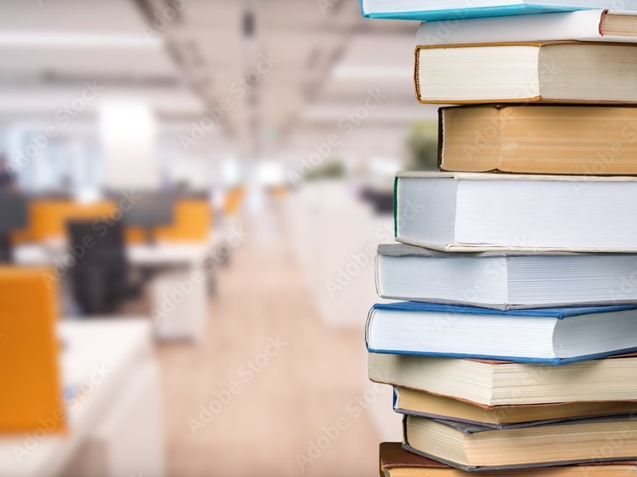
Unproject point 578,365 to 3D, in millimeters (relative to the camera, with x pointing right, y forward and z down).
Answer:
(174, 478, 85)

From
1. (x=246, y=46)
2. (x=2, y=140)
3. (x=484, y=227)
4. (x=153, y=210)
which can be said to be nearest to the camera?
(x=484, y=227)

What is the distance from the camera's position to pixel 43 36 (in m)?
5.93

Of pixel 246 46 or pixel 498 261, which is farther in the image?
pixel 246 46

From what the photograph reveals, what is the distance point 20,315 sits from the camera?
1179 mm

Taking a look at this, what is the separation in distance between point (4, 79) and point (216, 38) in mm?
3922

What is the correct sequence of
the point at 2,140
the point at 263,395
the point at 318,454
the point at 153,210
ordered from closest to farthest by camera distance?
the point at 318,454 < the point at 263,395 < the point at 153,210 < the point at 2,140

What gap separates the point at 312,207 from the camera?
5.82m

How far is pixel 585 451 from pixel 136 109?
10.8 m

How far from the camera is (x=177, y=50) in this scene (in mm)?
6980

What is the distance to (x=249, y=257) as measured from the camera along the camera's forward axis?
28.5 ft

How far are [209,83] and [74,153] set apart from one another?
9.97 metres

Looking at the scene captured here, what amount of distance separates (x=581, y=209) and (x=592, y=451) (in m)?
0.18

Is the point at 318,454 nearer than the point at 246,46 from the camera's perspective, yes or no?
Yes

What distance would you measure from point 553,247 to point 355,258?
4.12 meters

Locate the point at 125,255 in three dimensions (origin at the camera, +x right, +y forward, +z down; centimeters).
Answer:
(-111, 396, 10)

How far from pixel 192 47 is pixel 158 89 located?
3117 mm

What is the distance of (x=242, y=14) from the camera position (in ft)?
16.8

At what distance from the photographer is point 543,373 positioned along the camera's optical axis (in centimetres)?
47

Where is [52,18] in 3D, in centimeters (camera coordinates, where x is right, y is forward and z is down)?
(-202, 519, -168)

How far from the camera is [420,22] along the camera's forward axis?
0.49 metres

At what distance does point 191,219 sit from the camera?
16.6ft

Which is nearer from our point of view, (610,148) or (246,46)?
(610,148)
